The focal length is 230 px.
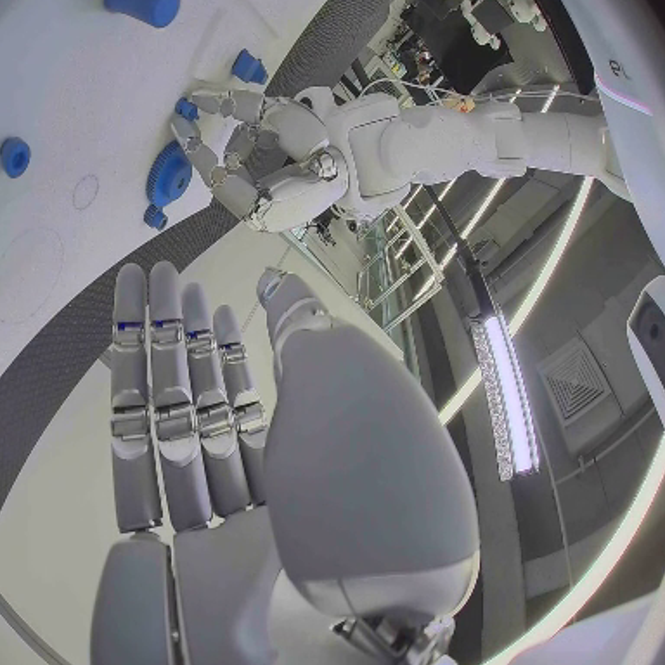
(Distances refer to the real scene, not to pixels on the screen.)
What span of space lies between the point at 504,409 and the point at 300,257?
1077mm

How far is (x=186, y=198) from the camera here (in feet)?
0.837

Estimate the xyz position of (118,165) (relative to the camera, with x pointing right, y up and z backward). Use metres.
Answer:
(-0.155, 0.110, -0.115)

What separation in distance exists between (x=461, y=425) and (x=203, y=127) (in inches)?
86.57

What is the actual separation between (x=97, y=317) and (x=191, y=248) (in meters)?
0.232

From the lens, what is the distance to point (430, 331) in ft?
9.164

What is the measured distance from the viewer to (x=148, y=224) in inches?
7.35

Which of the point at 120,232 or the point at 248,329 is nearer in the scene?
the point at 120,232

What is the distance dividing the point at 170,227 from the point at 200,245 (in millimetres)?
170

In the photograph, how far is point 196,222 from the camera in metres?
0.338

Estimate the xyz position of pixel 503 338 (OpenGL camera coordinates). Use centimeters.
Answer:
(52.3, -0.2, -62.6)

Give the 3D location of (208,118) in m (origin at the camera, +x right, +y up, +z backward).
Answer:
(-0.118, 0.183, -0.186)

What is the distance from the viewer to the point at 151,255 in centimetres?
24.8

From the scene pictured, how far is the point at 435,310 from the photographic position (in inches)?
110.40

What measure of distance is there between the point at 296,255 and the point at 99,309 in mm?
1113

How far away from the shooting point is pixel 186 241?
1.122ft

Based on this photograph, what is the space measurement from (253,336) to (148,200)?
3.005 feet

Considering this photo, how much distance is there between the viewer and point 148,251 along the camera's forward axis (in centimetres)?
23.5

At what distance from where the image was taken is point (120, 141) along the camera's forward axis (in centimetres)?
10.4
